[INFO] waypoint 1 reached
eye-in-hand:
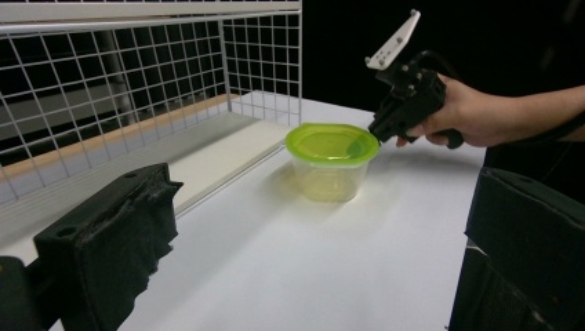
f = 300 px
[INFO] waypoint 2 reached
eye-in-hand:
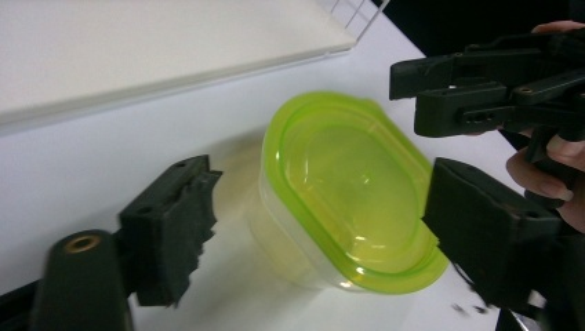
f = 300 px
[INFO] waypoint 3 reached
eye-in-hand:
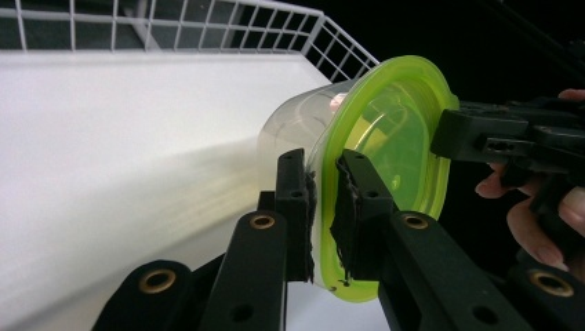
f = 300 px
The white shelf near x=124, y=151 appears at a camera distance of 170 mm.
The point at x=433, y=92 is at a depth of 152 mm.
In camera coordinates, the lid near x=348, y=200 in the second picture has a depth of 129 mm.
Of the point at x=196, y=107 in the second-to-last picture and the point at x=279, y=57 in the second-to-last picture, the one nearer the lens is the point at x=196, y=107 in the second-to-last picture.
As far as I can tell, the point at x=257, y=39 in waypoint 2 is 248 mm from the camera.
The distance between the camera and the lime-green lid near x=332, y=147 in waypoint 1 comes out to 380 mm.
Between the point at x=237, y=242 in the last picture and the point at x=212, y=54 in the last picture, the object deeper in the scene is the point at x=212, y=54 in the last picture.
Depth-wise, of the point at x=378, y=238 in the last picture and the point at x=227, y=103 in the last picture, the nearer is the point at x=378, y=238 in the last picture.
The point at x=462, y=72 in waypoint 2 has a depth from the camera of 202 mm.
